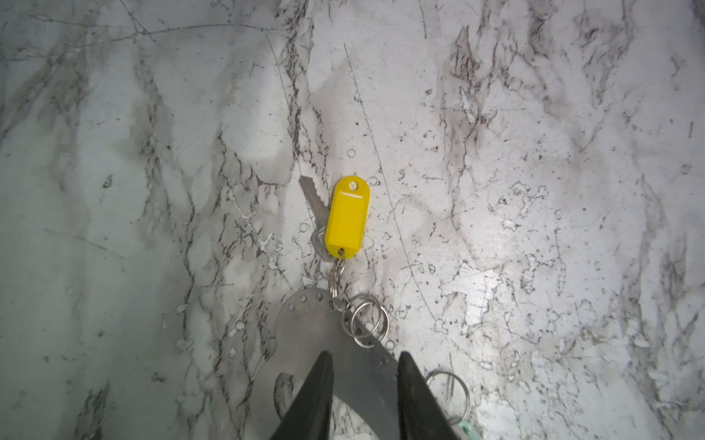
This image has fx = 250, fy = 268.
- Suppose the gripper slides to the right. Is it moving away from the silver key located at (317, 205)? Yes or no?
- yes
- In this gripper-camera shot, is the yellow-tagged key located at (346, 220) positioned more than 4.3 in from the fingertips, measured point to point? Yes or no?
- no
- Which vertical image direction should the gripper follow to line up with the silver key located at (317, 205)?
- up
